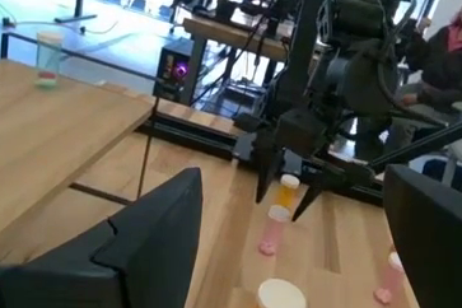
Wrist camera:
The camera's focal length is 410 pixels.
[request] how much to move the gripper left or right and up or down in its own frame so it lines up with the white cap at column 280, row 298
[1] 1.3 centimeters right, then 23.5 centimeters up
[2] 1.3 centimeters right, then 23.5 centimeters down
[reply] [2]
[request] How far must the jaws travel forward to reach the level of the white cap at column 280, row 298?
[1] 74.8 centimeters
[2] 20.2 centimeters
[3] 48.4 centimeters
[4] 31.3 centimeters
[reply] [2]
